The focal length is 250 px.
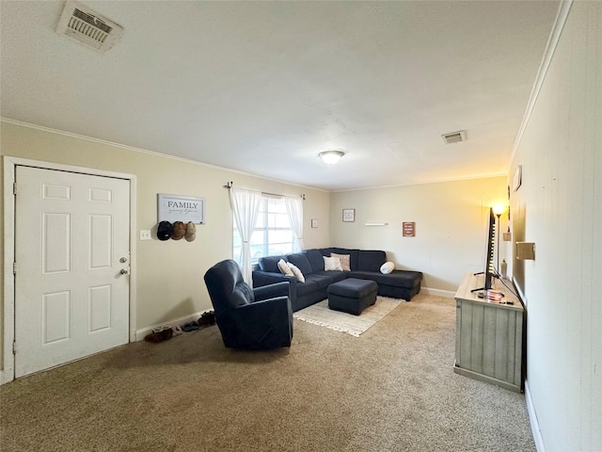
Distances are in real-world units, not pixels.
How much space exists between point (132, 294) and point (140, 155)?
1.74 meters

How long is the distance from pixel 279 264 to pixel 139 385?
2.59 m

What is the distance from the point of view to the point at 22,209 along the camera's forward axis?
7.86 ft

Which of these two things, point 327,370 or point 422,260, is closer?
point 327,370

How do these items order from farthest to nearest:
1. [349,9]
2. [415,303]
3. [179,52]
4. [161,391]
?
1. [415,303]
2. [161,391]
3. [179,52]
4. [349,9]

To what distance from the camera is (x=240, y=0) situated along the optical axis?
1.08 metres

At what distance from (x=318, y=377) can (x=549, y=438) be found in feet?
5.17

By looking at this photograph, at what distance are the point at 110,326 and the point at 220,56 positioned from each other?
3160 millimetres

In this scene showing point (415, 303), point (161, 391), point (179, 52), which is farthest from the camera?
point (415, 303)

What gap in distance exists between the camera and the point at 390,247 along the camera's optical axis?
5.77 meters

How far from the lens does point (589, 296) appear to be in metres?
0.89

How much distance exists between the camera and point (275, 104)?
2.01 metres

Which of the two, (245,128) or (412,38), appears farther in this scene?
(245,128)

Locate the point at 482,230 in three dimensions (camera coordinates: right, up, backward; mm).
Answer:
(3384, -79, -4707)

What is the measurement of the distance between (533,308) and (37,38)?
3.53 metres

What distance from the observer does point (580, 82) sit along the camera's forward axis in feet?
3.18

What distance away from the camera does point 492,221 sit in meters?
2.66

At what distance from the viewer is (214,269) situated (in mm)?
2799

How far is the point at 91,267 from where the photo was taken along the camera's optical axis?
2.81 meters

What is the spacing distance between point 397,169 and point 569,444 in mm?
3698

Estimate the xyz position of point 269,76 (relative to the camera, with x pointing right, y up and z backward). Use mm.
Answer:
(-204, 967, -1634)

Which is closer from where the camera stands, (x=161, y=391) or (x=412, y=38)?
(x=412, y=38)

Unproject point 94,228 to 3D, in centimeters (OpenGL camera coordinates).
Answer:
(-232, -3, -283)
